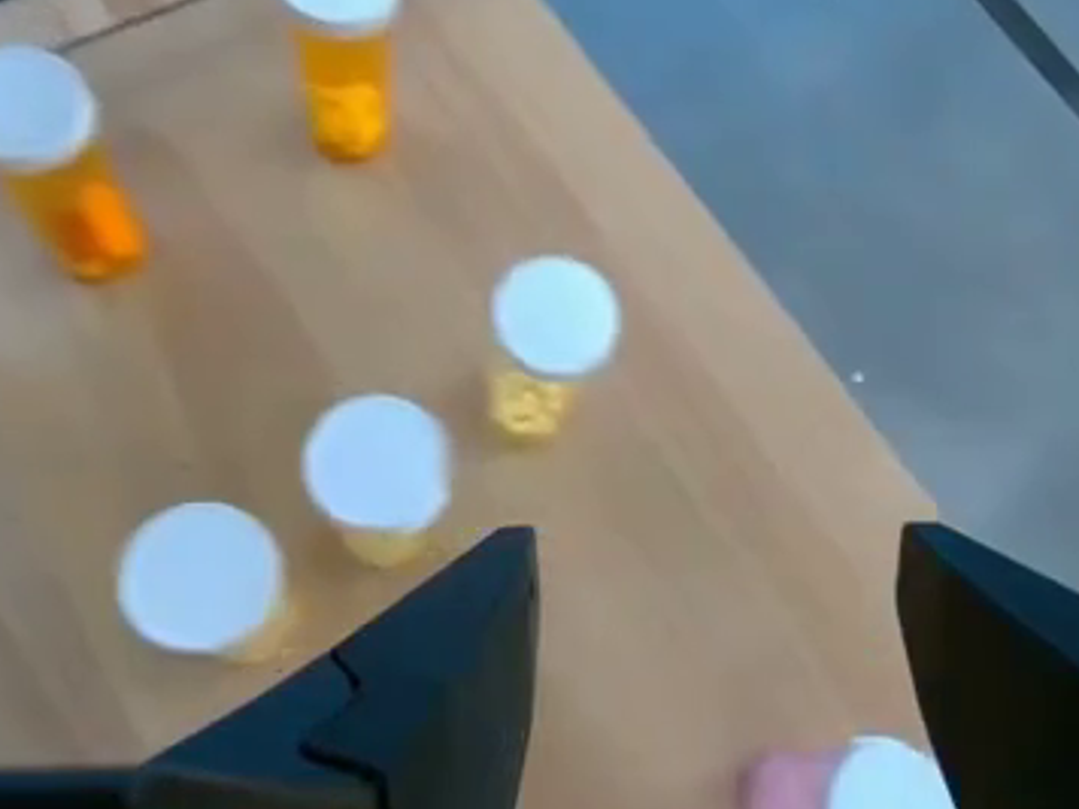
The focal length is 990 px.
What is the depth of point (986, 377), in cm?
146.5
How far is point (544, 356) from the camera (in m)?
0.200
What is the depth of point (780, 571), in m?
0.260
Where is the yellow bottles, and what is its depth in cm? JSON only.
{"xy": [380, 468], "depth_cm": 18.5}
